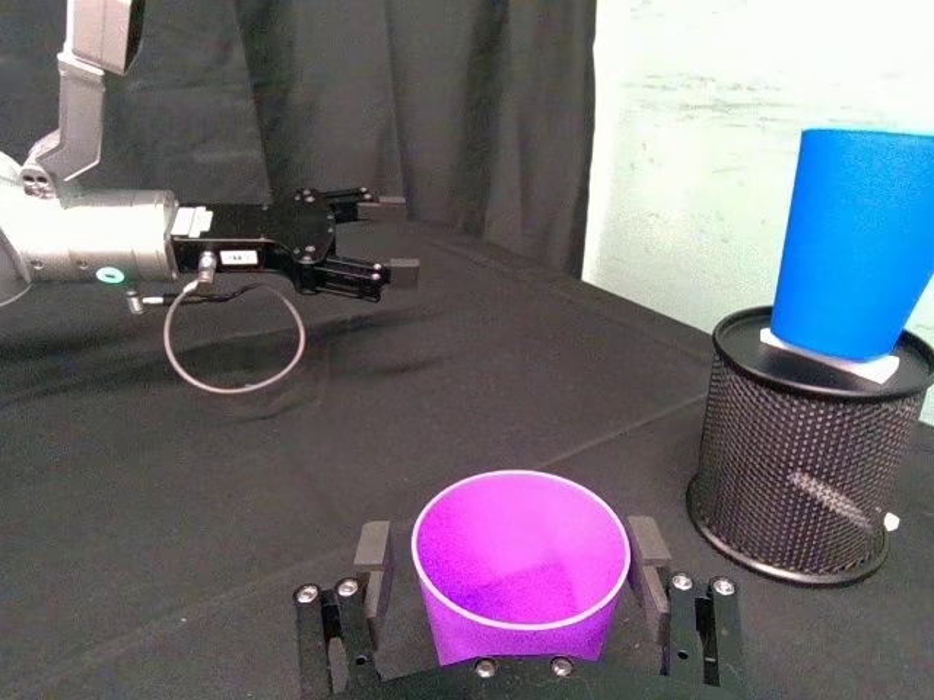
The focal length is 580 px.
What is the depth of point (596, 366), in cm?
44.4
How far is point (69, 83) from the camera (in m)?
0.275
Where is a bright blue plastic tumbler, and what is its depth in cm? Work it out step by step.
Position in the image: (857, 258)
Edges: (841, 358), (879, 132)
Size in pixels = sqrt((879 - 841)^2 + (358 - 132)^2) = 229 px
Real size: about 8.2 cm
Depth = focal length * real size / size in pixels = 580 * 8.2 / 229 = 20.8 cm
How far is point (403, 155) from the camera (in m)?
0.840
